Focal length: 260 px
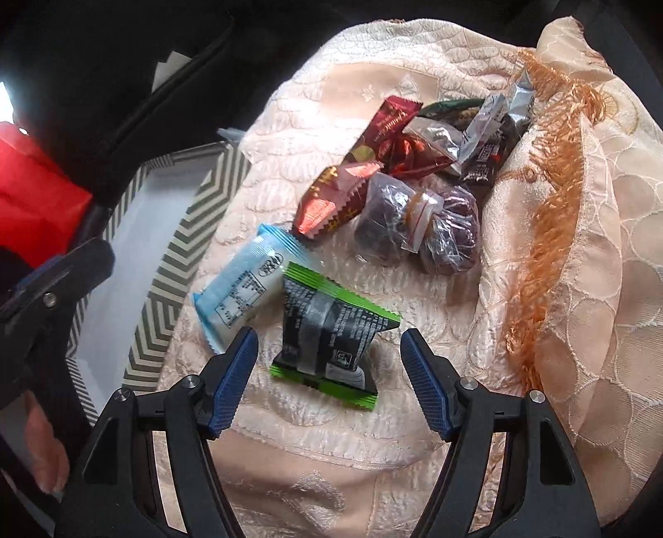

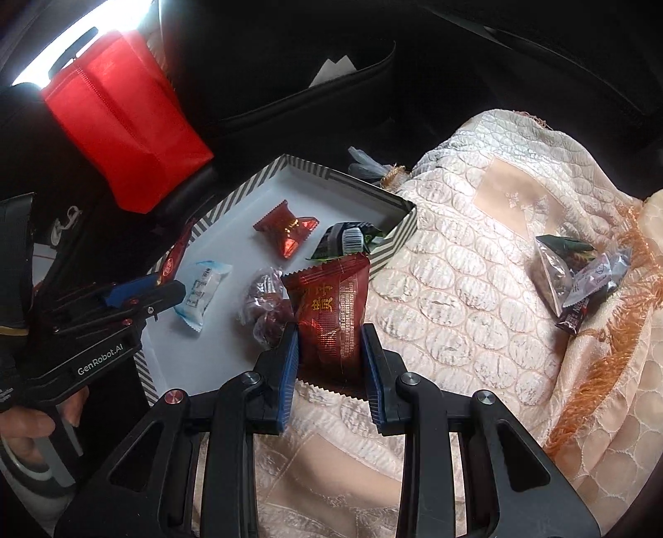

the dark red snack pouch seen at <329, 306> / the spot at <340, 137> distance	44 cm
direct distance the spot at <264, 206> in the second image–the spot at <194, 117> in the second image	18 cm
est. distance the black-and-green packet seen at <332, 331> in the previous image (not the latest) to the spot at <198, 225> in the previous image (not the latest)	14 cm
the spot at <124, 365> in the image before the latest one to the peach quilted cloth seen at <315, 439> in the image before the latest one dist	23 cm
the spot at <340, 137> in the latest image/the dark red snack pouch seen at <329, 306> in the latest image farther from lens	The spot at <340, 137> in the latest image
